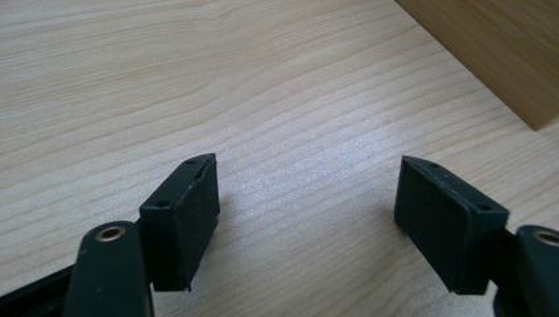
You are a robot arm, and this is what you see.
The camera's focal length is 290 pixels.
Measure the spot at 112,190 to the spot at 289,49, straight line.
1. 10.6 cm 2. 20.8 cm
1
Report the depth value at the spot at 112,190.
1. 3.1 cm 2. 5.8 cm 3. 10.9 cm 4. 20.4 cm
3
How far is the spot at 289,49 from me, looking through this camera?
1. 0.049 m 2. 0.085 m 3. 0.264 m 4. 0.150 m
4
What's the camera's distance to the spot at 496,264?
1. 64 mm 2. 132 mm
1
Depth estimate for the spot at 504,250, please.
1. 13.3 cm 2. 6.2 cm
2
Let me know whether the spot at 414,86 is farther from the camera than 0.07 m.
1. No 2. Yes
2
